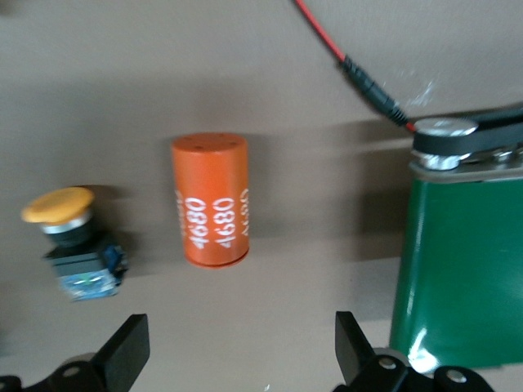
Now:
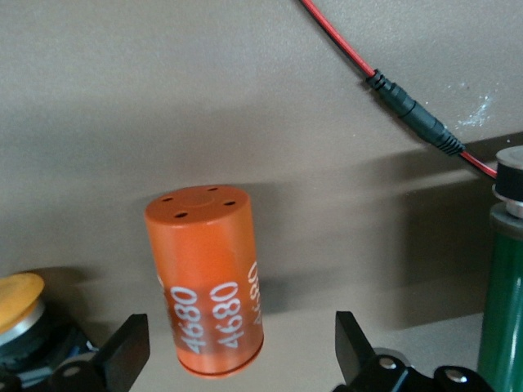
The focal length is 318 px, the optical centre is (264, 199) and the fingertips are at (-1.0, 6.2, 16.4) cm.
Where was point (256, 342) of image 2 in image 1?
[243, 248]
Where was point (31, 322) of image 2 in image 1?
[84, 221]
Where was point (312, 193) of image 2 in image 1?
[294, 146]
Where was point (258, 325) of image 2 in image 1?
[245, 236]
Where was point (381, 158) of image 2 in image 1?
[348, 123]
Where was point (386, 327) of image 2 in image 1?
[343, 260]
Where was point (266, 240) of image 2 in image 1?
[256, 179]
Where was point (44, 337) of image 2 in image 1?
[91, 234]
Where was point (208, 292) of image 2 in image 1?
[213, 203]
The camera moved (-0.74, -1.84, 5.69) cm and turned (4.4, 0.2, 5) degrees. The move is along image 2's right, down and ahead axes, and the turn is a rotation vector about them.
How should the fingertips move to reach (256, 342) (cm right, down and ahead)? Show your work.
In image 1: (243, 248)
Lens distortion: small
With the camera's turn undone = (243, 248) rotated by (-4.4, -0.2, -5) degrees = (247, 275)
Parallax in y = 275 - 342 = -67 px
Pixels from centre = 275 - 199 = 76 px
Depth = (focal length * move down - pixels from centre * move ahead) / parallax = (318 * (-1.84) - 76 * 5.69) / (-67) = (-585.12 - 432.44) / (-67) = -1017.56 / (-67) = 15.2 cm
Right of the camera = (x - centre x) * depth / focal length = (256 - 264) * 15.2 / 318 = -0.4 cm
Down from the camera = (y - centre y) * depth / focal length = (342 - 199) * 15.2 / 318 = 6.8 cm
Offset = (right, down, depth) - fingertips = (-0.4, 6.8, 15.2) - (-1.0, 6.2, 16.4) = (0.6, 0.6, -1.2) cm
Between the fingers? yes
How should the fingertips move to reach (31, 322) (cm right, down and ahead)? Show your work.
In image 1: (84, 221)
Lens distortion: small
With the camera's turn undone = (84, 221) rotated by (-4.4, -0.2, -5) degrees = (84, 262)
Parallax in y = 262 - 322 = -60 px
Pixels from centre = 262 - 199 = 63 px
Depth = (focal length * move down - pixels from centre * move ahead) / parallax = (318 * (-1.84) - 63 * 5.69) / (-60) = (-585.12 - 358.47) / (-60) = -943.59 / (-60) = 15.7 cm
Right of the camera: about -11.6 cm
Down from the camera: about 6.2 cm
Offset = (right, down, depth) - fingertips = (-11.6, 6.2, 15.7) - (-1.0, 6.2, 16.4) = (-10.6, 0.0, -0.7) cm
Between the fingers? no
